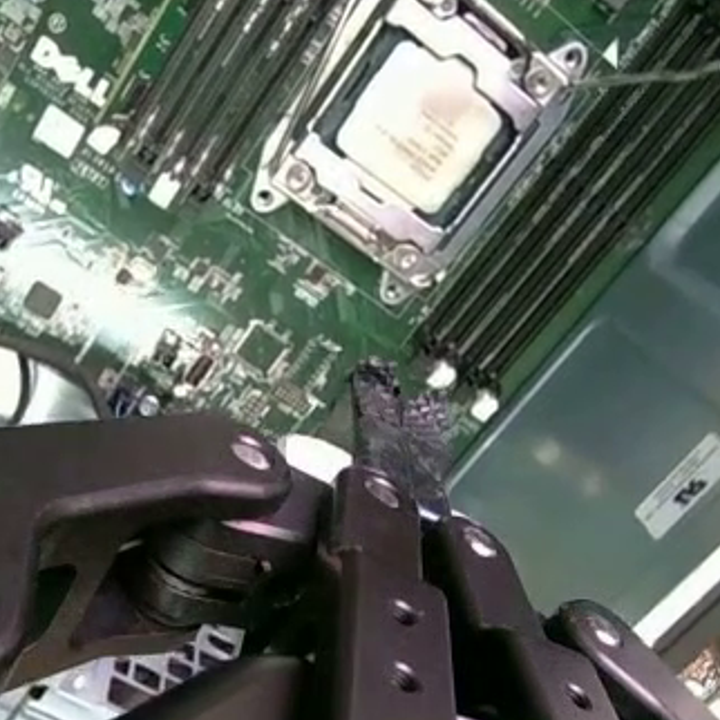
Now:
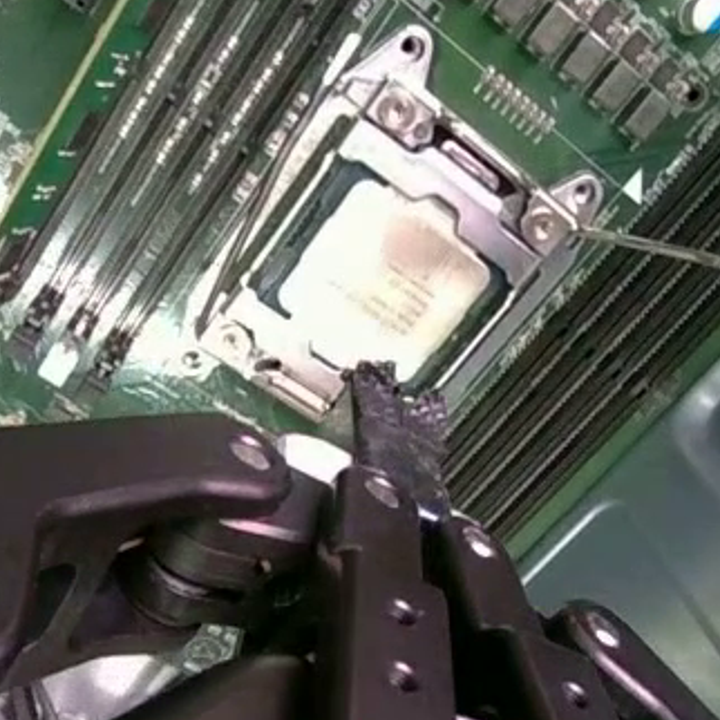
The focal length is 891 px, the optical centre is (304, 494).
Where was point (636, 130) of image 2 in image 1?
[612, 4]
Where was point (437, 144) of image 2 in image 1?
[460, 14]
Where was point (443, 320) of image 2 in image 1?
[464, 160]
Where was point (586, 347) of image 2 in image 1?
[577, 188]
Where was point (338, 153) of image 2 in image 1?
[385, 20]
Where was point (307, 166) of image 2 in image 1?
[360, 33]
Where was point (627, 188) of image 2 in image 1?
[606, 54]
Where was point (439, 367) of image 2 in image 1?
[458, 205]
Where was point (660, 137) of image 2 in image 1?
[631, 11]
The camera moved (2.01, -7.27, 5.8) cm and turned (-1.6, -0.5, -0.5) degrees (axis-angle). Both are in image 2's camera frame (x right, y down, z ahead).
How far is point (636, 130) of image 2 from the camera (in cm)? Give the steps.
In image 1: (612, 4)
Lens distortion: small
Corrected for the turn = (612, 4) rotated by (1.6, 0.5, 0.5) degrees = (630, -28)
Disparity in y = -28 - 130 = -158 px
Pixels from centre = -28 - 494 = -522 px
Depth = (focal length · move down - pixels from centre · move ahead) / disparity = (891 · (-7.27) - (-522) · 5.8) / (-158) = (-6477.57 - (-3027.6)) / (-158) = -3449.97 / (-158) = 21.8 cm
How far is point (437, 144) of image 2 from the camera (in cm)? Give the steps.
In image 1: (460, 14)
Lens distortion: small
Corrected for the turn = (460, 14) rotated by (1.6, 0.5, 0.5) degrees = (475, -18)
Disparity in y = -18 - 144 = -162 px
Pixels from centre = -18 - 494 = -512 px
Depth = (focal length · move down - pixels from centre · move ahead) / disparity = (891 · (-7.27) - (-512) · 5.8) / (-162) = (-6477.57 - (-2969.6)) / (-162) = -3507.97 / (-162) = 21.7 cm
